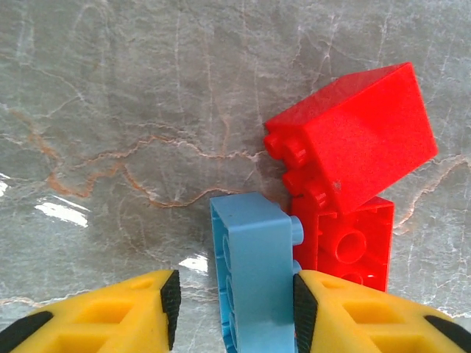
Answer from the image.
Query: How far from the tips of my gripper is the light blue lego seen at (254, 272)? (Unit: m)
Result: 0.012 meters.
